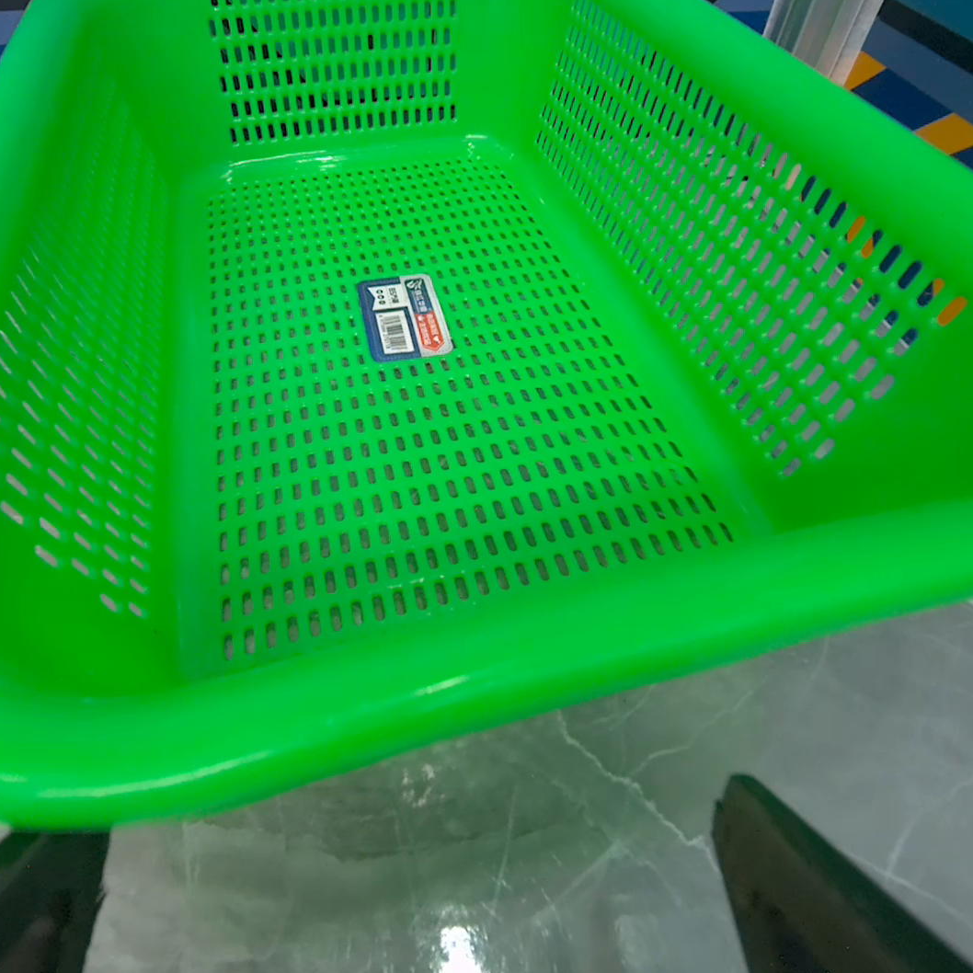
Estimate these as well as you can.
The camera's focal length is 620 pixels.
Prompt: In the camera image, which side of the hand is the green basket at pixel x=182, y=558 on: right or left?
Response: left

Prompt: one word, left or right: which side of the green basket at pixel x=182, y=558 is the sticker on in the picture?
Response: right

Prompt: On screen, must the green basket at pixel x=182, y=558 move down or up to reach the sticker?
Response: up

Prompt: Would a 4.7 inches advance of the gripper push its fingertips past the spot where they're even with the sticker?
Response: no

